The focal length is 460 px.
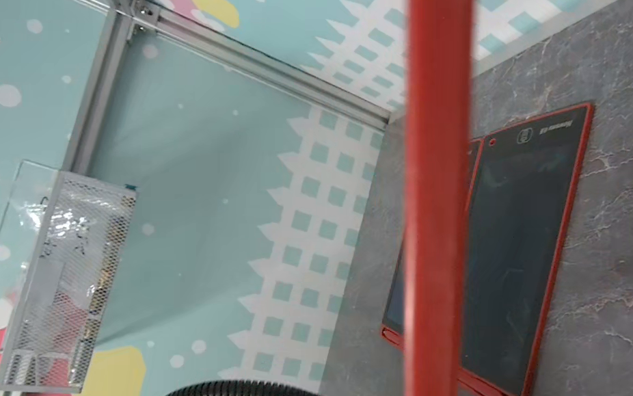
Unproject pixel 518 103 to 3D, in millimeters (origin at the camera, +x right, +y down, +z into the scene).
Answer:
(190, -84, 416)

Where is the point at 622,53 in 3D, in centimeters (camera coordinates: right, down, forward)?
(21.5, -9.8, 30.0)

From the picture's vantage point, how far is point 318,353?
33.13 inches

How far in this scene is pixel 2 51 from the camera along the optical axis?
0.784 m

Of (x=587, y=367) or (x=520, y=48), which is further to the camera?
(x=520, y=48)

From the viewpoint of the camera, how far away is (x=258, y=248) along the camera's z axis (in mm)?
834

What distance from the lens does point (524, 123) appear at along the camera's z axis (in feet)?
1.278

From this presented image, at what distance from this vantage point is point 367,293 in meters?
0.655

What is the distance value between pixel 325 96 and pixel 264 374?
1.527ft

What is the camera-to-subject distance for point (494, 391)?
319 millimetres

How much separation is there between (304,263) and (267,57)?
1.066 feet

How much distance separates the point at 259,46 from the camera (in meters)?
0.803

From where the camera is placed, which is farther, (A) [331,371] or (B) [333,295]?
(B) [333,295]

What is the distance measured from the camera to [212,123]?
2.731 ft

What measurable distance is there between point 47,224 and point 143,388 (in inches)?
10.93

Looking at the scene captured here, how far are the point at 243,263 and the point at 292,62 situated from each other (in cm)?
32.1

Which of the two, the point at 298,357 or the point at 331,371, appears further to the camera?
the point at 298,357

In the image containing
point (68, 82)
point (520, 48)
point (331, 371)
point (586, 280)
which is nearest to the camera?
point (586, 280)

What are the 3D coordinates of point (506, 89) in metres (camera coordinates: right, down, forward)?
(0.191, -0.102, 0.445)

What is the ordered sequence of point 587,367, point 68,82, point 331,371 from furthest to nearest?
1. point 68,82
2. point 331,371
3. point 587,367

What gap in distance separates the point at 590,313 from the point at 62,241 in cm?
64.2

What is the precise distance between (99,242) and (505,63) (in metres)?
0.544

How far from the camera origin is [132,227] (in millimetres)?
800
